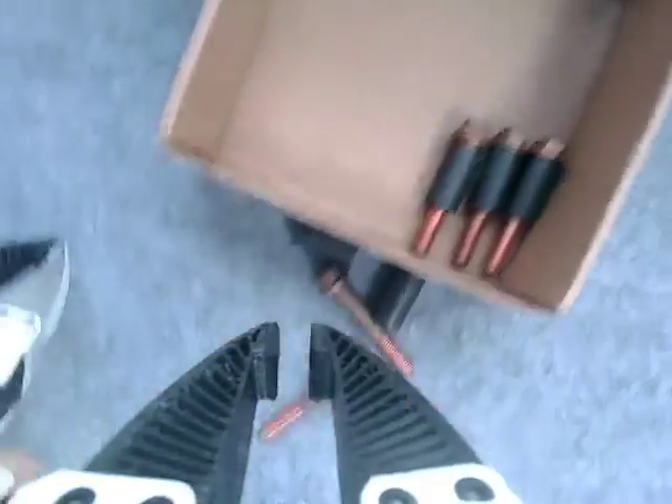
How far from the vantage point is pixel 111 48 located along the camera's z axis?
26.2 cm

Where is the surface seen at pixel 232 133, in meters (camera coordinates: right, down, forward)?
(-0.060, -0.064, 0.258)

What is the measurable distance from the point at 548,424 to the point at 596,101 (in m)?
0.173

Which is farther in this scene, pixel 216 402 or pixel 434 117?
pixel 434 117

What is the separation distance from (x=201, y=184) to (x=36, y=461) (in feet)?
0.625

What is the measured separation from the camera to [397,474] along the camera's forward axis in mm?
78

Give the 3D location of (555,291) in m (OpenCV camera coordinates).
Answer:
(0.092, 0.017, 0.205)

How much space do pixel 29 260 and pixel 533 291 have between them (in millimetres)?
251

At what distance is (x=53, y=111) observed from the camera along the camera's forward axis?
26.5cm

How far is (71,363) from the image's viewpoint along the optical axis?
0.896 ft

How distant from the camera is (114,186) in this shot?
266mm

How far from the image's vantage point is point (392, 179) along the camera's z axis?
0.255 m

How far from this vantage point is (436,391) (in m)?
0.264

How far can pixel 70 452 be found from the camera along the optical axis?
276mm

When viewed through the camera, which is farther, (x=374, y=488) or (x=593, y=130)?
(x=593, y=130)

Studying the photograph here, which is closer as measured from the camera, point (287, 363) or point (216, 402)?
point (216, 402)

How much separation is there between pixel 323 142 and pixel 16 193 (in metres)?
0.177

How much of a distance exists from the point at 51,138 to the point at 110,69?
0.051m

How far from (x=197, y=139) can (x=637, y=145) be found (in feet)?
0.623

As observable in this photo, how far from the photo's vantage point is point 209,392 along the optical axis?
99 mm

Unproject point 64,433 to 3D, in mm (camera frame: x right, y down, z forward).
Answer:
(-162, 105, 276)
